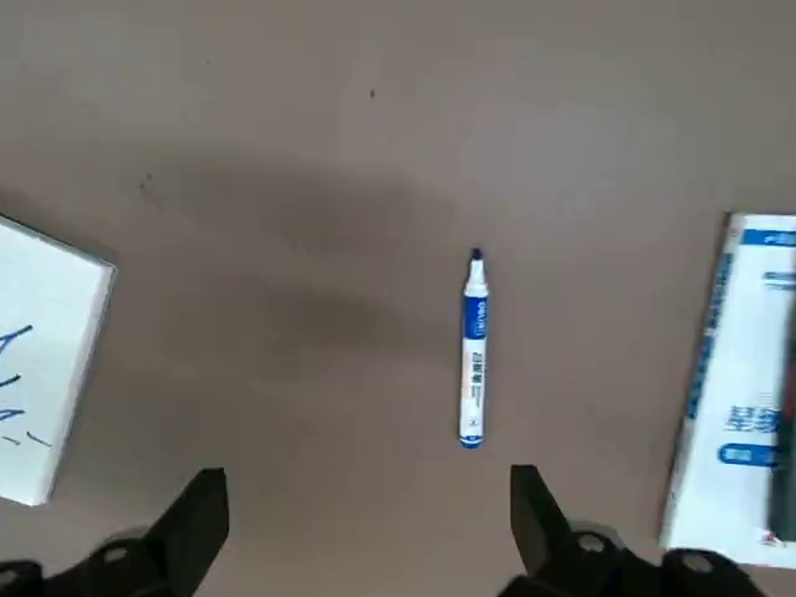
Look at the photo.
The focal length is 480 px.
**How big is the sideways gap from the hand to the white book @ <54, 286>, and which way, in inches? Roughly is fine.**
9 left

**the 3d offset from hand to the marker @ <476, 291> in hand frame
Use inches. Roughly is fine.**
2 right / 2 up / 6 forward

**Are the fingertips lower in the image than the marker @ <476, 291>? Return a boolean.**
true

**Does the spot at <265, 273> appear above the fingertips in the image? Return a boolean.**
true

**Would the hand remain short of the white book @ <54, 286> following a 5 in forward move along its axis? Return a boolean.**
true

